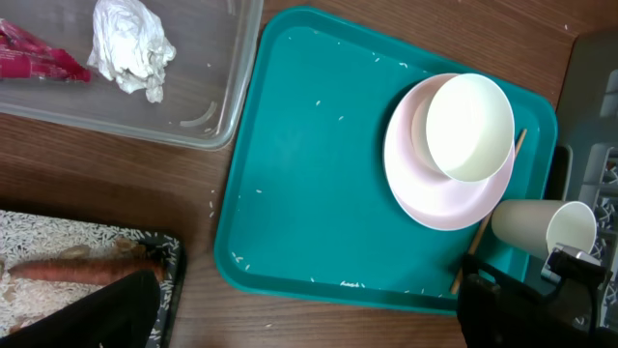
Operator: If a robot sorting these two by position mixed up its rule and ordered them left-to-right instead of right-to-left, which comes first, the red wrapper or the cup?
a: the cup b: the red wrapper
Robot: b
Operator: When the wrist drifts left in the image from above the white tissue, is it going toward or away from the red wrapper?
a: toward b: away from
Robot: a
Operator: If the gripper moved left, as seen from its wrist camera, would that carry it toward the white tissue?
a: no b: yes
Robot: b
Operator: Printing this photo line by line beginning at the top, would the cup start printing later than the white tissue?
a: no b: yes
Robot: b
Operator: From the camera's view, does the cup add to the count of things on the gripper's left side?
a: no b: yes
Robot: a
